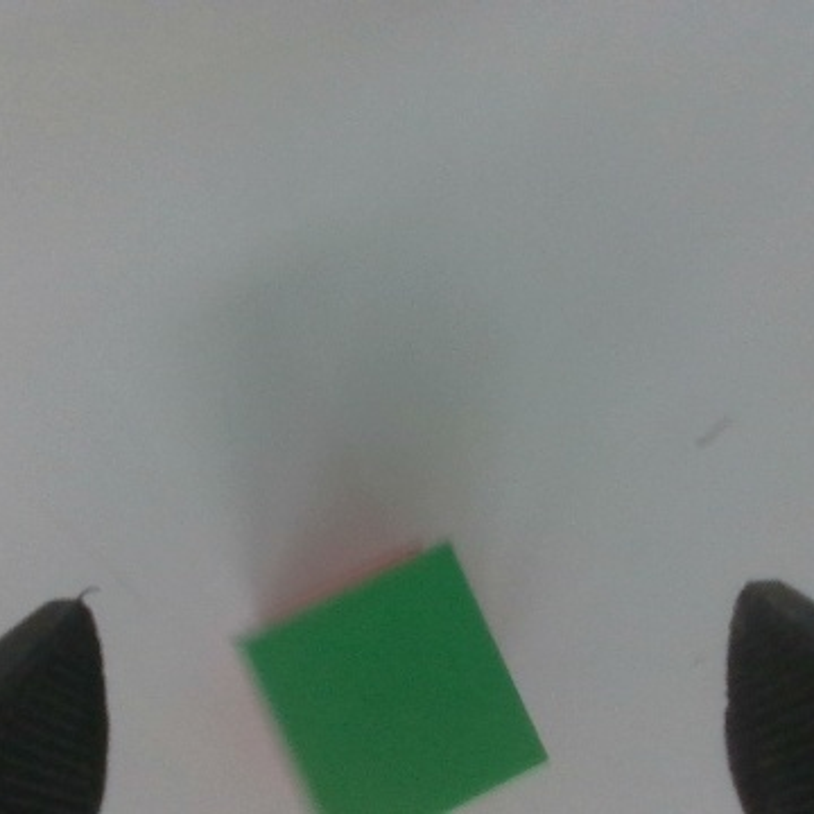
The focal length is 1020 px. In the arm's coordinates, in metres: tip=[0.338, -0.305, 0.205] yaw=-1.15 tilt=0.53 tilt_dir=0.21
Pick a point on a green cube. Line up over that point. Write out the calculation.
Green cube: at (387, 686)
Spot straight below the gripper: (355, 628)
Offset right in the picture ≈ 0.006 m
Offset up in the picture ≈ -0.011 m
Picture right, in the arm's axes = (cos(yaw), sin(yaw)) = (cos(-1.15), sin(-1.15)) = (0.408, -0.913)
Picture up, in the arm's axes = (-sin(yaw), cos(yaw)) = (0.913, 0.408)
Move = offset right × picture right + offset up × picture up = 0.006 × (0.408, -0.913) + (-0.011) × (0.913, 0.408) = (-0.008, -0.010) m
New position = tip + move = (0.338, -0.305) + (-0.008, -0.010) = (0.330, -0.315) m
Length of the move = √((-0.008)² + (-0.010)²) = 0.013 m
Lined up already (within 0.02 m)? 0.013 < 0.02, so yes
